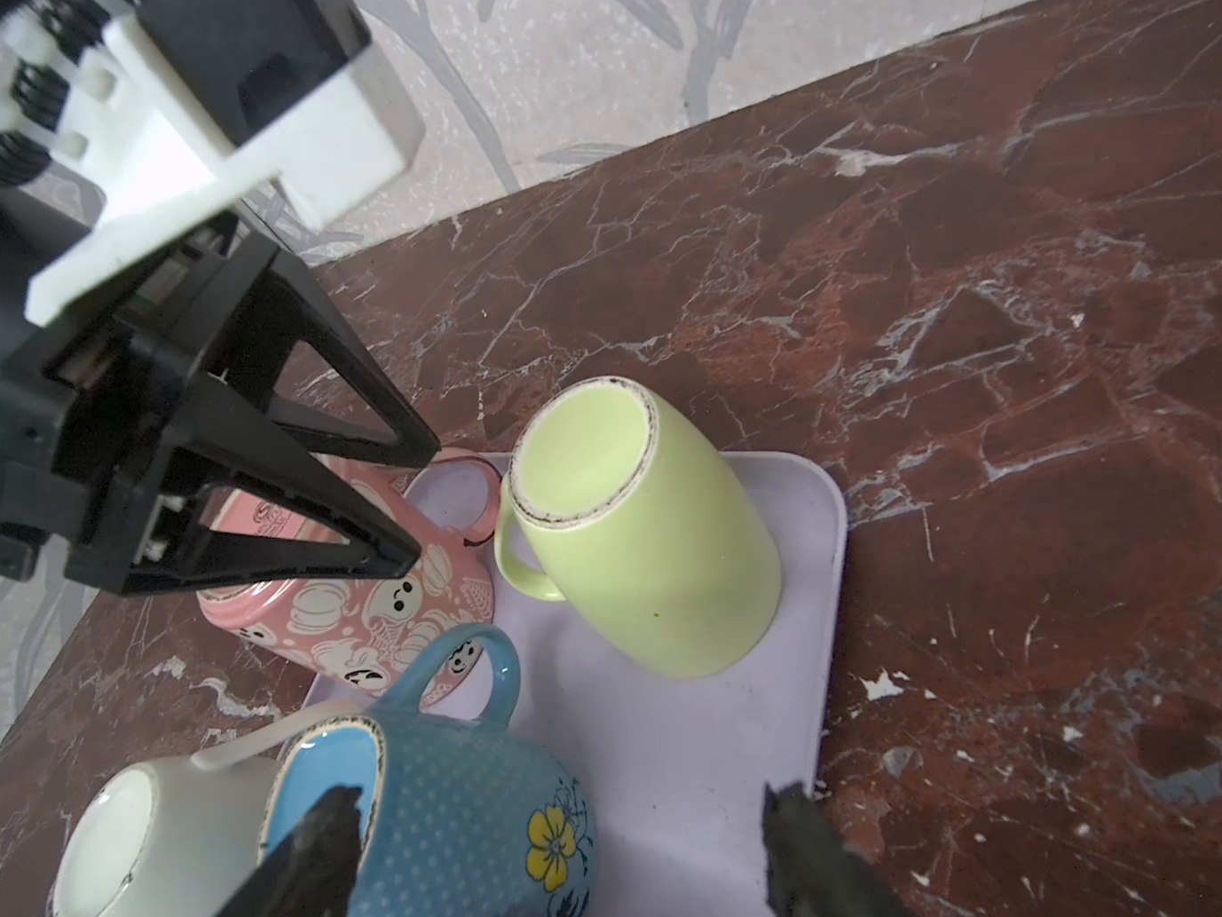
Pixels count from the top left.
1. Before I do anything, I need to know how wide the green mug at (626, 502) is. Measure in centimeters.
7.3 centimetres.
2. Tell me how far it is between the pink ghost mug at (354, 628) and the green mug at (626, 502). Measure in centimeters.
14.4 centimetres.
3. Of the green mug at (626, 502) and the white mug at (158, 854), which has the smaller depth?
The green mug.
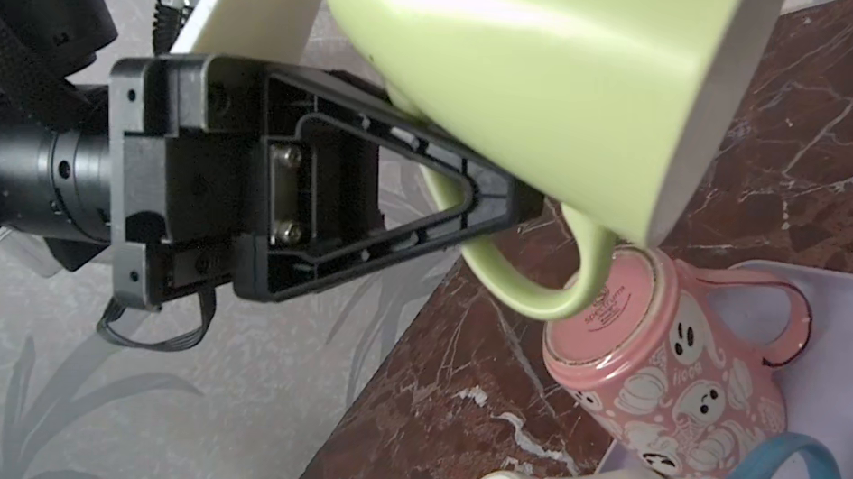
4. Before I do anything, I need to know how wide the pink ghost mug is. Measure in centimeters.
13.2 centimetres.
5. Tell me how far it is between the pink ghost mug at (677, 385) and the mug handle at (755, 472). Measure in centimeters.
5.6 centimetres.
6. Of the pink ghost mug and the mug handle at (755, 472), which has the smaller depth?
The mug handle.
